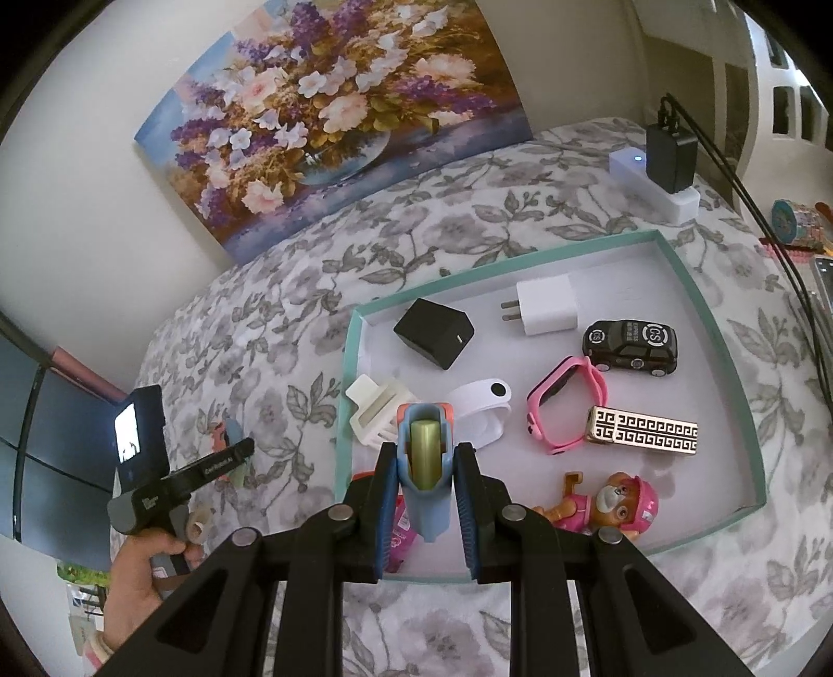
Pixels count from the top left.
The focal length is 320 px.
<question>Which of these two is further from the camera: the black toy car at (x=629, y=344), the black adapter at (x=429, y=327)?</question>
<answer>the black adapter</answer>
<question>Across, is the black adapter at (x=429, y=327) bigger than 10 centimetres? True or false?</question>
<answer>false</answer>
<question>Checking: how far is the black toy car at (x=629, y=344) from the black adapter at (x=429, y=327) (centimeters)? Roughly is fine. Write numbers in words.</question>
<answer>fifteen centimetres</answer>
